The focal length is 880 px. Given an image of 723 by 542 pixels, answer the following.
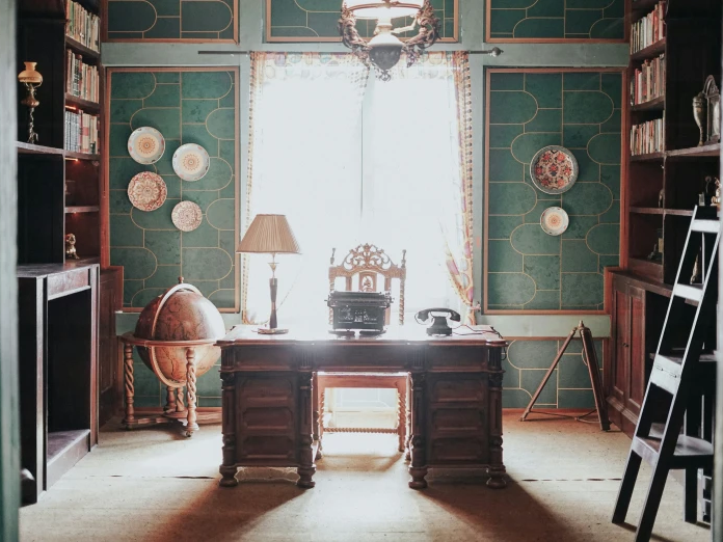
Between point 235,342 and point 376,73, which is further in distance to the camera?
point 376,73

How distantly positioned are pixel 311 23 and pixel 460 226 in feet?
6.67

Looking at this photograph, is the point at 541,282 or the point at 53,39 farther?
the point at 541,282

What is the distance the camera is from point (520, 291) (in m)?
7.24

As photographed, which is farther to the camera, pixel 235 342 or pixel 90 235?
pixel 90 235

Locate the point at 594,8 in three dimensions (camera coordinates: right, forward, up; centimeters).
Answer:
(187, 709, 211)

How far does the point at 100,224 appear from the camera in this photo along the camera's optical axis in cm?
703

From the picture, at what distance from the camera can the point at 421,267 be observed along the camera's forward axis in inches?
284

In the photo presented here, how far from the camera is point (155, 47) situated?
276 inches

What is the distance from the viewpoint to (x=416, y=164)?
715 cm

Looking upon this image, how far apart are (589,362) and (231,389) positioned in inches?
119

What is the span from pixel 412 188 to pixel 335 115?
86cm

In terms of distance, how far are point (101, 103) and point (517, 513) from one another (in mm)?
4574

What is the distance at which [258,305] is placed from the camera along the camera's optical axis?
7075mm

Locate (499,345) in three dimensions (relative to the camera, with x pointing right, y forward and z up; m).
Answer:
(0.82, 5.26, -0.44)

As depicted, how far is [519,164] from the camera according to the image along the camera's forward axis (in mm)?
7174

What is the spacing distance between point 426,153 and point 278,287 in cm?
161

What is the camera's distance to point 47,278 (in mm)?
5136

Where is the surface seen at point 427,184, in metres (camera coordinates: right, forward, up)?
(0.54, 7.15, 0.70)

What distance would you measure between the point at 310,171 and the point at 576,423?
9.53ft

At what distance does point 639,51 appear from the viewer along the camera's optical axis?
22.4 ft
